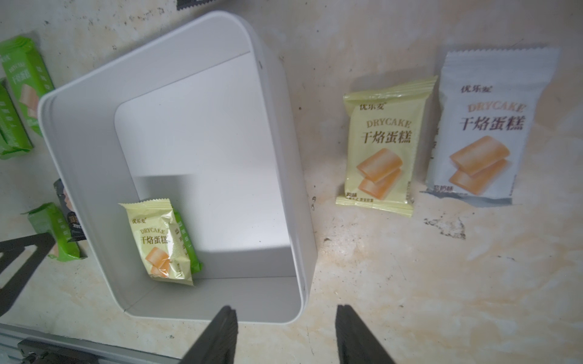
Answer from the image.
If the green cookie packet at column 47, row 220 stays put and the pale yellow packet at column 158, row 238 is nudged so they separate, which way is the pale yellow packet at column 158, row 238 nudged, right or left, as the camera sees it?
A. left B. right
B.
To reach the white packet at column 492, row 84 from the image centre, should the gripper move away from or towards the image's left edge?
A. away from B. towards
A.
Assuming the green cookie packet at column 47, row 220 and the white packet at column 492, row 84 were identical in real size, which would cover fewer pixels, the white packet at column 492, row 84 or the green cookie packet at column 47, row 220?
A. the white packet B. the green cookie packet
B.
